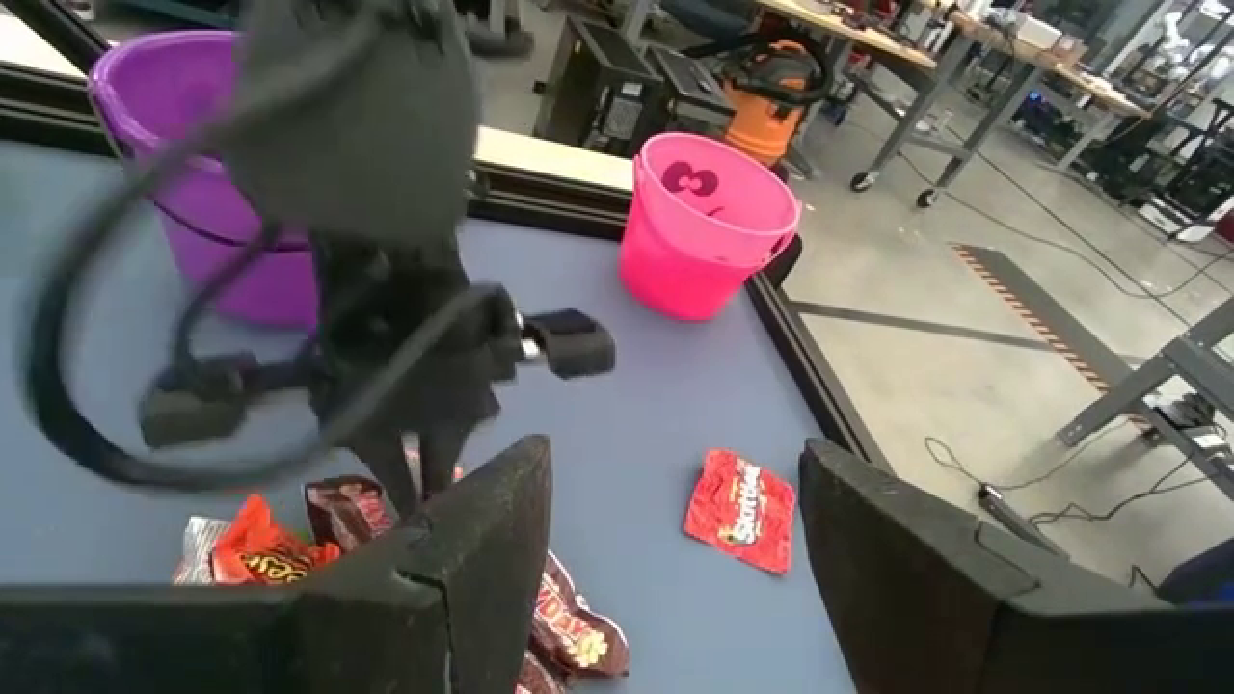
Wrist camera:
Input: In this image, is the red candy wrapper at (739, 517) narrower than 14 cm?
Output: Yes
Input: What's farther from the viewpoint: the red candy wrapper at (739, 517) or the dark brown candy at (581, 644)?
Output: Looking at the red candy wrapper at (739, 517) and the dark brown candy at (581, 644), the one further back is the red candy wrapper.
Input: From this vantage point, how far off is the purple basket? No need to be exact.
Output: Measured from the camera, the purple basket is 34 cm away.
